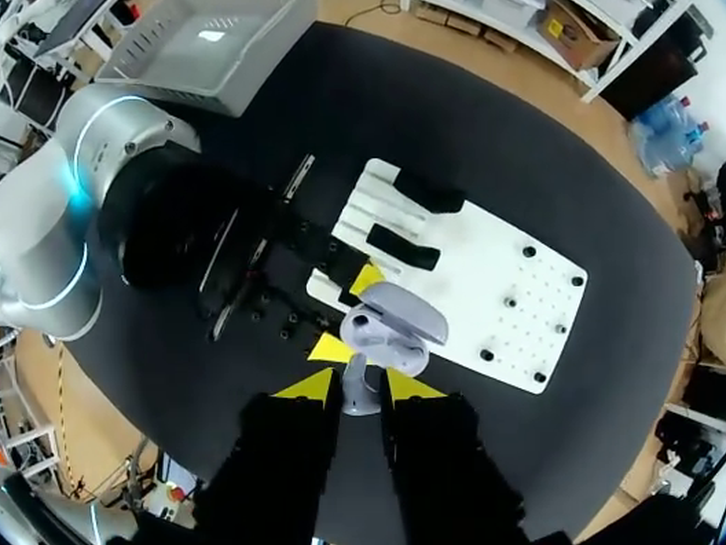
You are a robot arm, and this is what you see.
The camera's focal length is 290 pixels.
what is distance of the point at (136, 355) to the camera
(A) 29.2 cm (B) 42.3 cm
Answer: A
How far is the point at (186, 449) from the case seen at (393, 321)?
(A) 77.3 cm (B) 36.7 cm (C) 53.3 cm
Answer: B
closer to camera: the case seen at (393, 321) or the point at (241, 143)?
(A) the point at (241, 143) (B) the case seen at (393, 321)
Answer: B
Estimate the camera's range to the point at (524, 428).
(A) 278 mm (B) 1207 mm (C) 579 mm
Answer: A
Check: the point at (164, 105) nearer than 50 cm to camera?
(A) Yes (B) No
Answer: A
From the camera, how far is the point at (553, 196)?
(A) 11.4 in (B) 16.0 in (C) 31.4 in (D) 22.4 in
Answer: A
